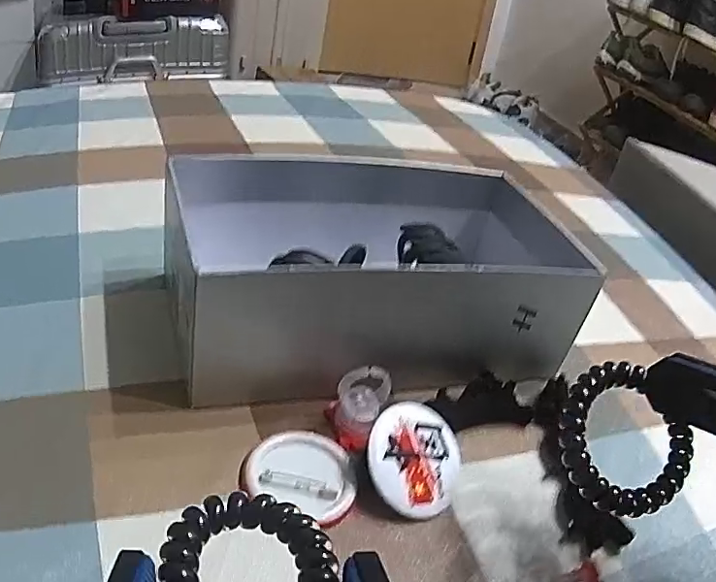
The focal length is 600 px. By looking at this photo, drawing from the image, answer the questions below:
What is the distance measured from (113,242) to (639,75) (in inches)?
66.68

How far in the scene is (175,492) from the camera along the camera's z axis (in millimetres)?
191

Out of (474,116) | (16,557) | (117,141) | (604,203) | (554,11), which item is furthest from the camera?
(554,11)

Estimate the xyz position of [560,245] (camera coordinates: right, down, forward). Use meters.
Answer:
(0.101, -0.026, 0.288)

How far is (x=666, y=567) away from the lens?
21.3 centimetres

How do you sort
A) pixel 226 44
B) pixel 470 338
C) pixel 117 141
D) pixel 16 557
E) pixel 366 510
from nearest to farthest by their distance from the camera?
1. pixel 16 557
2. pixel 366 510
3. pixel 470 338
4. pixel 117 141
5. pixel 226 44

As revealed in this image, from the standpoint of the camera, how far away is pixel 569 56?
213.8 centimetres

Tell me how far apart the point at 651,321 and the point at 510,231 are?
13.6cm

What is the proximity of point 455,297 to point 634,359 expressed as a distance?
16.5cm

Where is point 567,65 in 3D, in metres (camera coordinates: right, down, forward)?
(0.846, -0.920, 2.166)

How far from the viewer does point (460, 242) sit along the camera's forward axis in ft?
1.139

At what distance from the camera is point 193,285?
19.7 cm

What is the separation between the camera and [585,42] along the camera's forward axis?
2.049 meters

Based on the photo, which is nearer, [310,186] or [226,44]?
[310,186]

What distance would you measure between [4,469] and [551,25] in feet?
8.260

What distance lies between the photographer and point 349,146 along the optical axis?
0.489 meters

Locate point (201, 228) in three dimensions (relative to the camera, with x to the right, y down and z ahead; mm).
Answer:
(-75, -32, 285)

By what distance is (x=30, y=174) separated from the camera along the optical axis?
364 millimetres

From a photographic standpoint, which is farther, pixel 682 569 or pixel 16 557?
pixel 682 569

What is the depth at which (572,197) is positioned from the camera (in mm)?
526

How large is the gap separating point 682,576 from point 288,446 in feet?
0.594

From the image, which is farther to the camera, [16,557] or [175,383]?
[175,383]

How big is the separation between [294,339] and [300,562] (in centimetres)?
10.7
